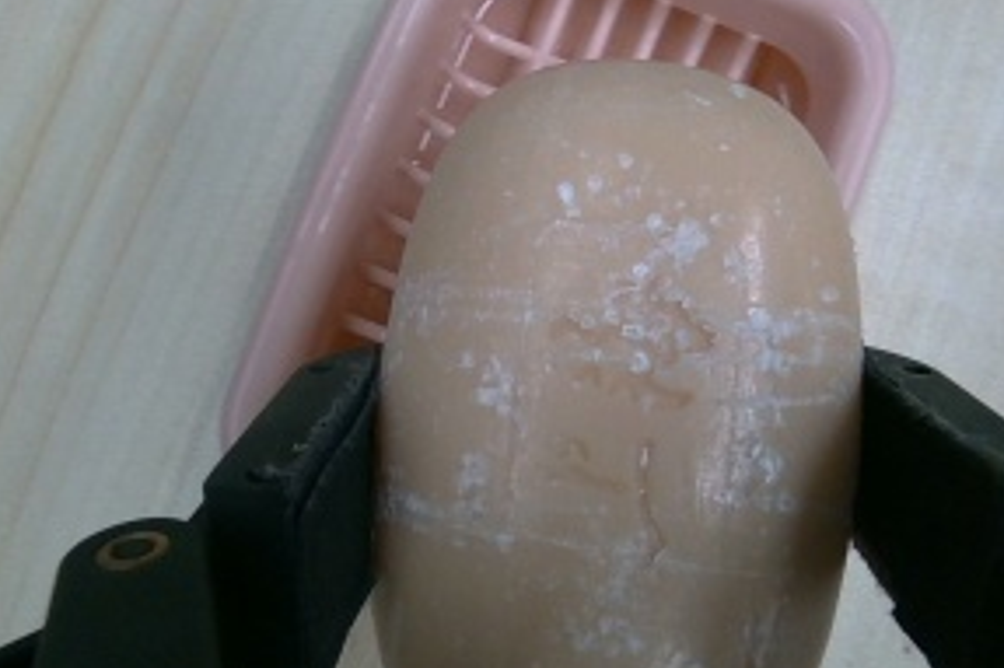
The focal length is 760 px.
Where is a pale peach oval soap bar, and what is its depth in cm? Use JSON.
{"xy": [620, 358], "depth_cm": 7.5}
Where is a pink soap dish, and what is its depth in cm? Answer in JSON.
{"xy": [519, 1], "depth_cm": 14.3}
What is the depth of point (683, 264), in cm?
7.6
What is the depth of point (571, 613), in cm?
7.4
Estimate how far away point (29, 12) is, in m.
0.158
